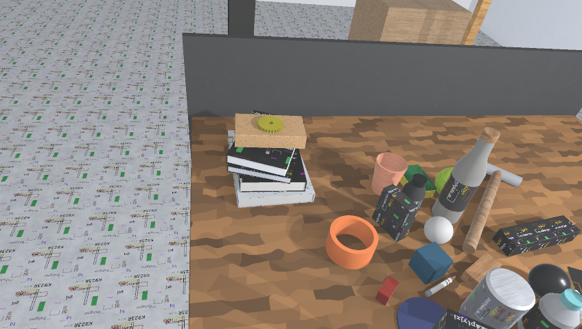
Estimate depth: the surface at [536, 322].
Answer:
about 60.3 centimeters
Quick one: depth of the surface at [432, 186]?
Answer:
about 86.2 centimeters
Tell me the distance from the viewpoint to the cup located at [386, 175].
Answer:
about 81.2 centimeters
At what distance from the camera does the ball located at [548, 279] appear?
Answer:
about 66.1 centimeters
